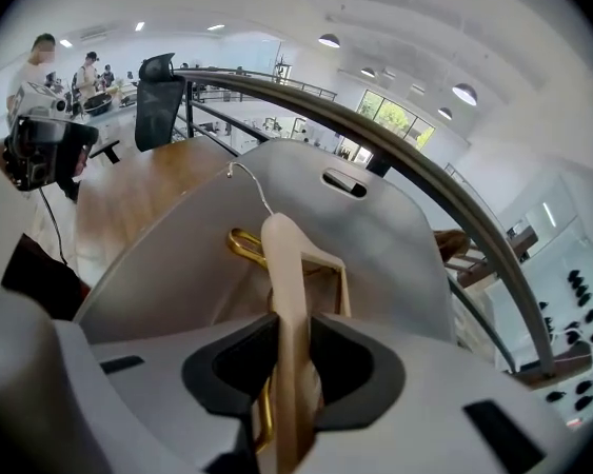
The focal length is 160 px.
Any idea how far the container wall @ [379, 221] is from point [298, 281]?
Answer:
It comes to 0.12 m.
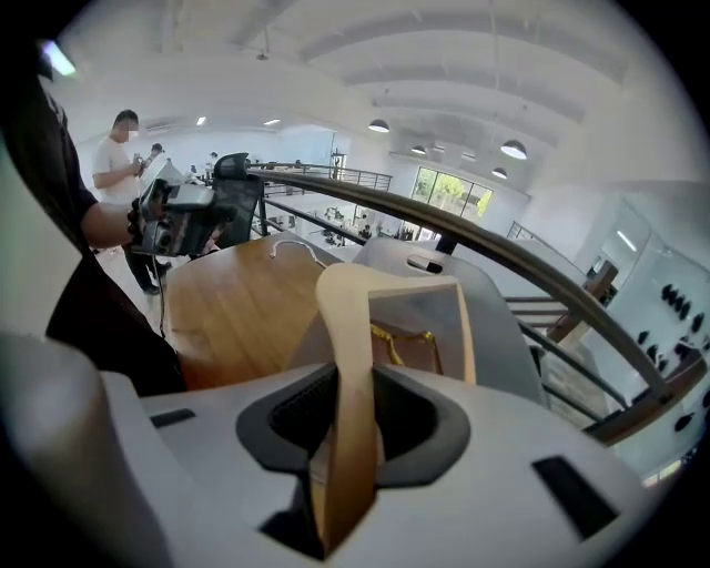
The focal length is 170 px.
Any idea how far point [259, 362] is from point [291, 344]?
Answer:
It comes to 0.08 m.
